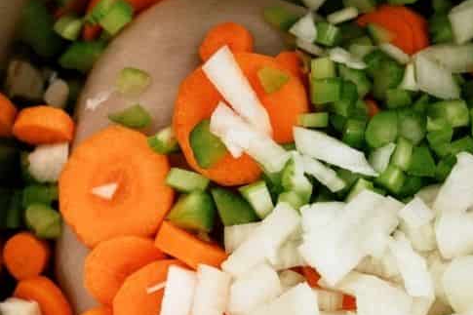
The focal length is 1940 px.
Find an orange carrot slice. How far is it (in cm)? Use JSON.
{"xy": [114, 186], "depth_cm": 53.1}
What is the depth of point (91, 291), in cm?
52.7
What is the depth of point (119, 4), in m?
0.538
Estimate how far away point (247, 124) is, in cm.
53.4
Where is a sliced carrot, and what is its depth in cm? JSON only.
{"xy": [209, 98], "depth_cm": 53.7}
